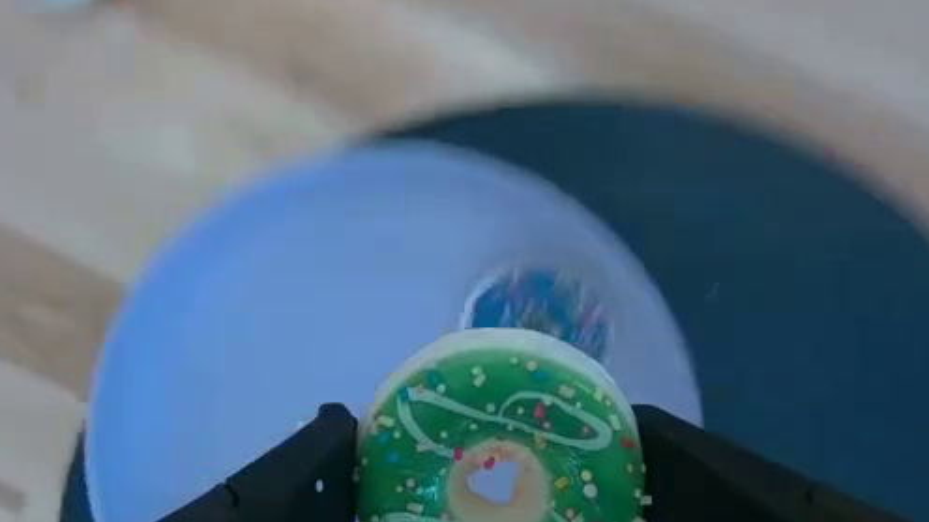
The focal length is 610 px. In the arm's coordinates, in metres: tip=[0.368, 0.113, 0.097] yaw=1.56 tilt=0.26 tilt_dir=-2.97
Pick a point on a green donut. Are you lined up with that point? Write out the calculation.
Green donut: pixel (499, 474)
Going straight down, the gripper lands at: (492, 425)
Gap right in the picture ≈ 0.000 m
Gap up in the picture ≈ -0.001 m
Picture right, in the arm's axes = (cos(yaw), sin(yaw)) = (cos(1.56), sin(1.56)) = (0.011, 1.000)
Picture up, in the arm's axes = (-sin(yaw), cos(yaw)) = (-1.000, 0.011)
Move = gap right × picture right + gap up × picture up = 0.000 × (0.011, 1.000) + (-0.001) × (-1.000, 0.011) = (0.001, 0.000) m
Goal = tip + move = (0.368, 0.113) + (0.001, 0.000) = (0.369, 0.113) m
Distance to move = √(0.001² + 0.000²) = 0.001 m
Lined up (within 0.02 m)? 0.001 < 0.02, so yes
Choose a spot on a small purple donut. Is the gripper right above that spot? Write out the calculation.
Small purple donut: pixel (542, 305)
Going straight down, the gripper lands at: (492, 425)
Gap right in the picture ≈ 0.019 m
Gap up in the picture ≈ 0.015 m
Picture right, in the arm's axes = (cos(yaw), sin(yaw)) = (cos(1.56), sin(1.56)) = (0.011, 1.000)
Picture up, in the arm's axes = (-sin(yaw), cos(yaw)) = (-1.000, 0.011)
Move = gap right × picture right + gap up × picture up = 0.019 × (0.011, 1.000) + 0.015 × (-1.000, 0.011) = (-0.015, 0.019) m
Goal = tip + move = (0.368, 0.113) + (-0.015, 0.019) = (0.353, 0.132) m
Distance to move = √((-0.015)² + 0.019²) = 0.024 m
Lined up (within 0.02 m)? 0.024 ≥ 0.02, so no
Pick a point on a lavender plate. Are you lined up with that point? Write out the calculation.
Lavender plate: pixel (250, 339)
Going straight down, the gripper lands at: (492, 425)
Gap right in the picture ≈ -0.078 m
Gap up in the picture ≈ 0.002 m
Picture right, in the arm's axes = (cos(yaw), sin(yaw)) = (cos(1.56), sin(1.56)) = (0.011, 1.000)
Picture up, in the arm's axes = (-sin(yaw), cos(yaw)) = (-1.000, 0.011)
Move = gap right × picture right + gap up × picture up = -0.078 × (0.011, 1.000) + 0.002 × (-1.000, 0.011) = (-0.003, -0.078) m
Goal = tip + move = (0.368, 0.113) + (-0.003, -0.078) = (0.365, 0.035) m
Distance to move = √((-0.003)² + (-0.078)²) = 0.078 m
Lined up (within 0.02 m)? 0.078 ≥ 0.02, so no
